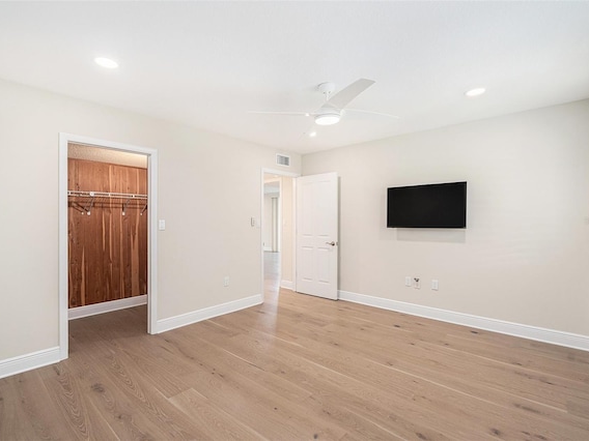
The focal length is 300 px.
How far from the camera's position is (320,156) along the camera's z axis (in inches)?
215

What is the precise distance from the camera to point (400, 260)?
4485 mm

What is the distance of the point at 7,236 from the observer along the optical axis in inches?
103

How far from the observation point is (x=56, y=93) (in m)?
2.88

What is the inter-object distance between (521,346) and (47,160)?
515 cm

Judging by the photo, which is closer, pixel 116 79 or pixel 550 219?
pixel 116 79

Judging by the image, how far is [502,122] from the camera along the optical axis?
3659mm

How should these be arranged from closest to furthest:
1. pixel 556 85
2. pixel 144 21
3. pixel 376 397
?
pixel 144 21 < pixel 376 397 < pixel 556 85

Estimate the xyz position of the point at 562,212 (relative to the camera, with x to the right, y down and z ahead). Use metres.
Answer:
(2.88, -0.08, 3.32)

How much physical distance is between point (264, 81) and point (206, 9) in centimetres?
93

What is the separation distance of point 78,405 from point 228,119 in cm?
308

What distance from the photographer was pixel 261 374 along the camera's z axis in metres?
2.66

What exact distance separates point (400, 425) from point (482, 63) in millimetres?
2741

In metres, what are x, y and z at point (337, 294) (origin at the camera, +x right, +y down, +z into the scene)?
(0.72, 1.25, 5.12)

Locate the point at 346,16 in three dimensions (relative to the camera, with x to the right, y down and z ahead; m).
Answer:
(0.32, -1.24, 1.85)

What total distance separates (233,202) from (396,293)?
2765mm

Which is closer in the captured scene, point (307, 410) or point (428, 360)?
point (307, 410)

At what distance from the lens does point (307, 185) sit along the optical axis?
548 centimetres

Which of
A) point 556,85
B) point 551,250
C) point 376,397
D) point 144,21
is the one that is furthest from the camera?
point 551,250

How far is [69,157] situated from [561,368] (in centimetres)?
627

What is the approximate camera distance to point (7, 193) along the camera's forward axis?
2626mm

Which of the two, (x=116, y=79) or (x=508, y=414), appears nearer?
(x=508, y=414)

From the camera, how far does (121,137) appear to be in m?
3.33
